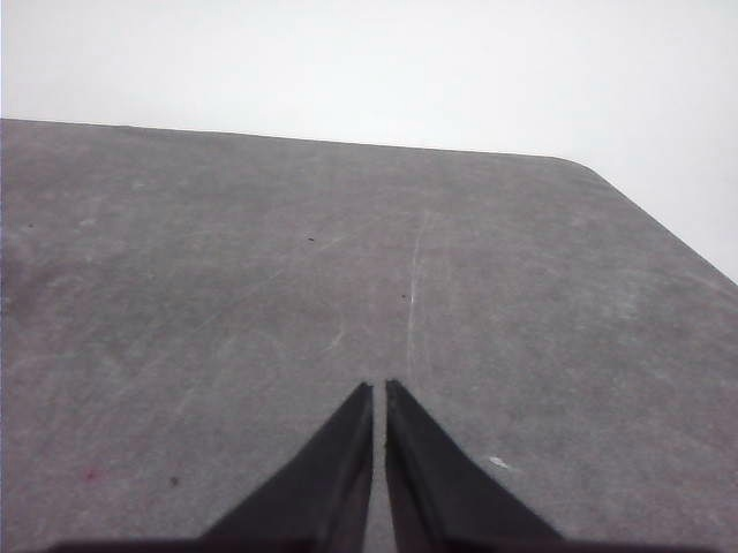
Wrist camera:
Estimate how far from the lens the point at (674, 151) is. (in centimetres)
Estimated at 71 cm.
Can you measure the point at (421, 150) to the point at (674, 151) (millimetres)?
I get 341 mm.
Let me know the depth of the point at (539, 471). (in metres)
About 0.26 m from the camera.
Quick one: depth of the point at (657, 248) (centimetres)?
Roughly 51 cm from the viewpoint.
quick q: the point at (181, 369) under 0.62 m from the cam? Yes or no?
yes
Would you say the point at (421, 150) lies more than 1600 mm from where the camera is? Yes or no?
no
